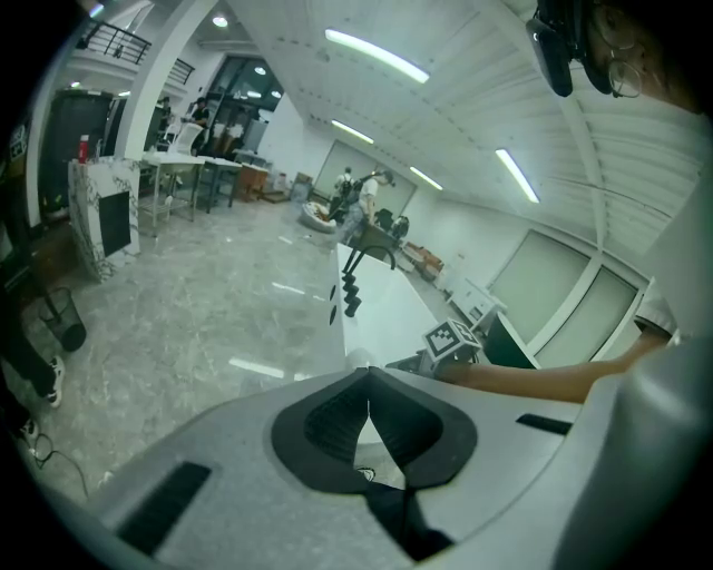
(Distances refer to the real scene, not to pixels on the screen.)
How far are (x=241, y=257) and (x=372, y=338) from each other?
5.052ft

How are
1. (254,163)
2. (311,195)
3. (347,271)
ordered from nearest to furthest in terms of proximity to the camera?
(347,271), (254,163), (311,195)

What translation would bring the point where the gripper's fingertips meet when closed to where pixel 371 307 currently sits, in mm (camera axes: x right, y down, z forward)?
(89, 173, 1581)

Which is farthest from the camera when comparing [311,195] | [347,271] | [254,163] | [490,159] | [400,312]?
[311,195]

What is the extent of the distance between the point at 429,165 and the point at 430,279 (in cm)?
321.0

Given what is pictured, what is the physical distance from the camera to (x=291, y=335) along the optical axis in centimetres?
113.3

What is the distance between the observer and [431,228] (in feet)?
18.066

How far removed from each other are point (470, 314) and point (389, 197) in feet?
15.383

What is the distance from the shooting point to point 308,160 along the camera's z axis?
472.1 cm

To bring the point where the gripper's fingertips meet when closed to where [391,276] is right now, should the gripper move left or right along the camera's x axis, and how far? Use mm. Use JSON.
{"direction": "right", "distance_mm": 294}

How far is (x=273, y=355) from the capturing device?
0.942 metres

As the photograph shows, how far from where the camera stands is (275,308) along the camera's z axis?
4.116ft

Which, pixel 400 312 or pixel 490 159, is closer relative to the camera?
pixel 400 312

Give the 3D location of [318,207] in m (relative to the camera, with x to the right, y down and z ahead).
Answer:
(-0.977, -1.738, 3.500)

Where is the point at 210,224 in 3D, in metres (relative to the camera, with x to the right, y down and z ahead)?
(-1.988, -0.803, 1.698)

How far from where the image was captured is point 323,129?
4.272 m

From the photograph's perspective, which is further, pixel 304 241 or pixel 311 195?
pixel 311 195

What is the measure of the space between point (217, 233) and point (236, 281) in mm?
982

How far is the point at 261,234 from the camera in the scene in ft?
7.033

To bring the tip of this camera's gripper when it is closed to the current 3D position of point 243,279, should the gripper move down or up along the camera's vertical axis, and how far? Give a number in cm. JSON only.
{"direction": "up", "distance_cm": 10.2}

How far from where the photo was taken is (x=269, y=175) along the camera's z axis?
4.481 m

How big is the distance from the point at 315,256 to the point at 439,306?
259.0cm

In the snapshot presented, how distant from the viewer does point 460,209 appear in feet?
15.088

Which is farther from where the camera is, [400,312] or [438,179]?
[438,179]

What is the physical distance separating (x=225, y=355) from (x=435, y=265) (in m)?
4.903

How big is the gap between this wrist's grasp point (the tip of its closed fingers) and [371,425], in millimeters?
392

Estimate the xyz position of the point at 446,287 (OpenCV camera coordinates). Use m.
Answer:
(2.268, 0.063, 4.279)
